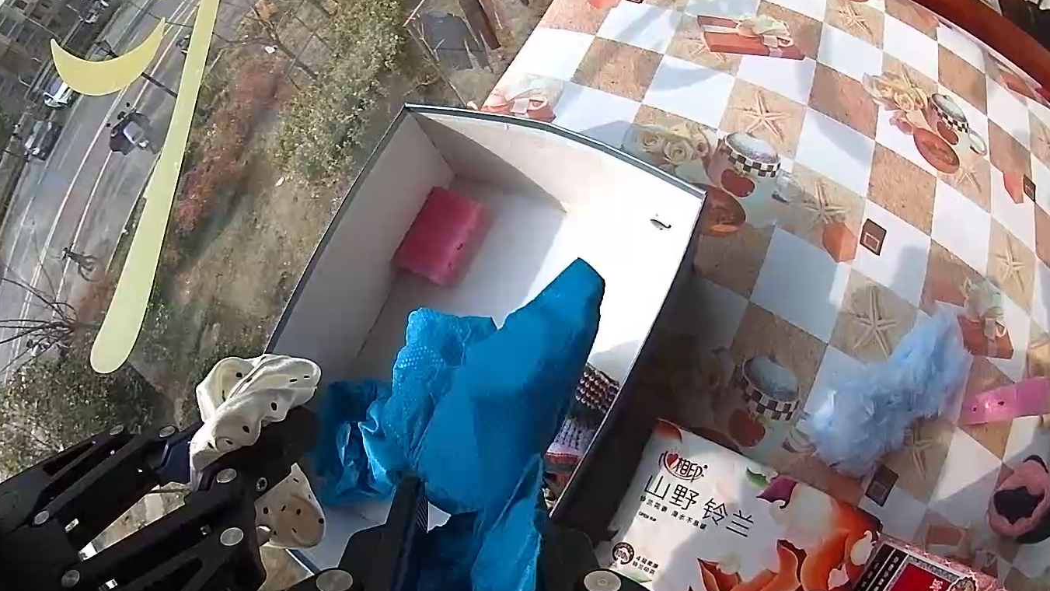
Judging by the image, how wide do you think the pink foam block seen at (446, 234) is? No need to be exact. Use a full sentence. The true width of the pink foam block seen at (446, 234) is 53 millimetres.
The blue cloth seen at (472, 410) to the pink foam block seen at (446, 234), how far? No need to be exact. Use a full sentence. The actual distance between the blue cloth seen at (472, 410) and the pink foam block seen at (446, 234) is close to 262 millimetres.
